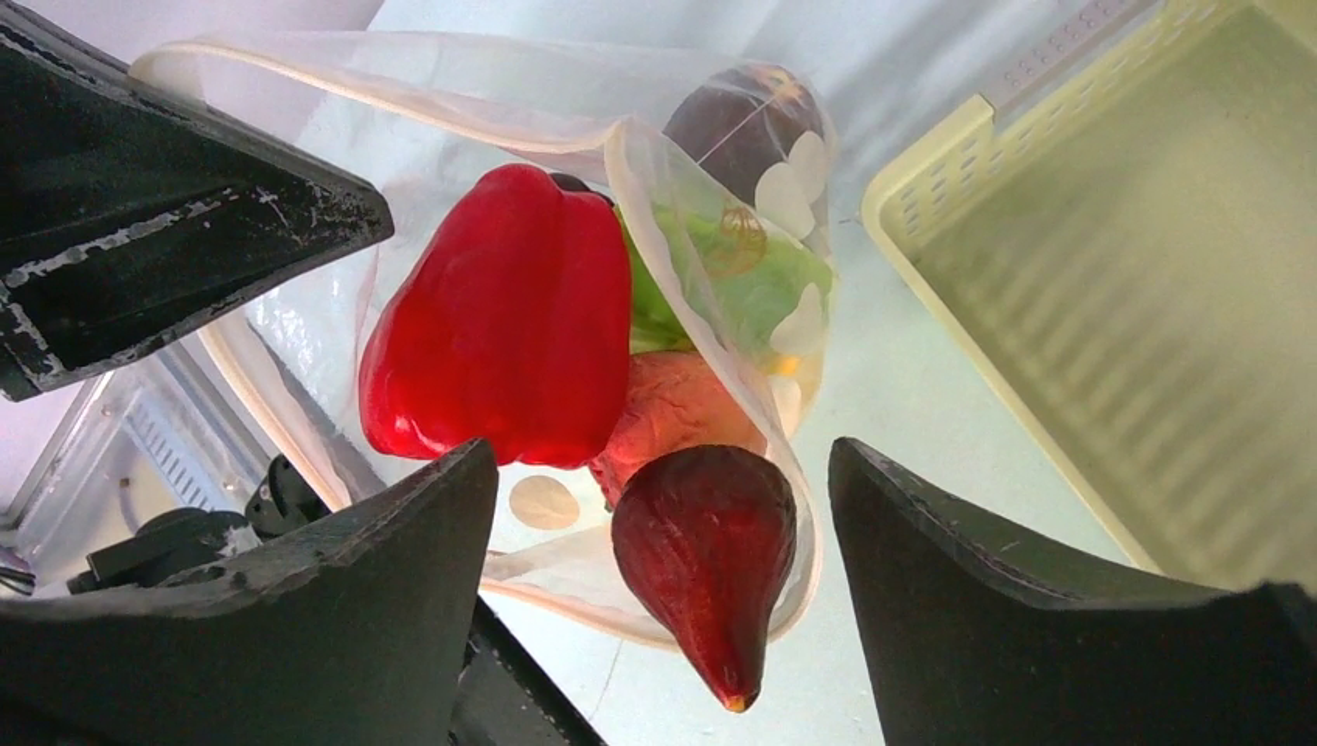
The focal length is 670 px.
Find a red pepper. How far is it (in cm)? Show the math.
Pixel: (496, 348)
Edge pixels: (387, 305), (629, 323)
Apparent size = √((629 - 387)² + (323 - 305)²) = 243 px
Actual size ≈ 6.6 cm
Depth = focal length × actual size / apparent size = 670 × 6.6 / 243 = 18.2 cm
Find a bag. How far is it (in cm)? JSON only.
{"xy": [451, 104], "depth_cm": 13.3}
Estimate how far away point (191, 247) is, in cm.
14.8
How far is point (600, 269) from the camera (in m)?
0.19
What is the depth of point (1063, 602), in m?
0.06
